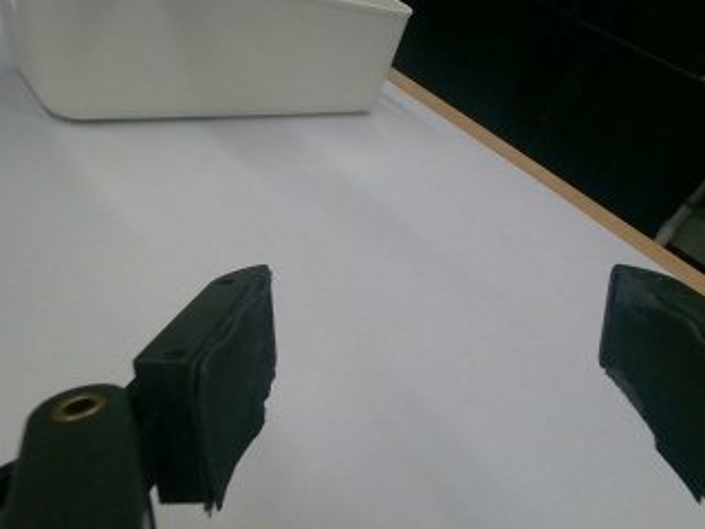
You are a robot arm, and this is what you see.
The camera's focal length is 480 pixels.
> How far into the scene is point column 122, row 133, counting from the camera?
0.308 m
> the depth at point column 313, row 71?
0.373 m
> Guess how far point column 307, row 413 is from the lens.
0.191 m
> Guess how far point column 219, row 298 is from the lens.
0.084 m
> What's the depth of point column 56, row 155 in this frame?
0.274 m
> Work out how far point column 64, row 298 is from the camera's viewpoint.
0.204 m
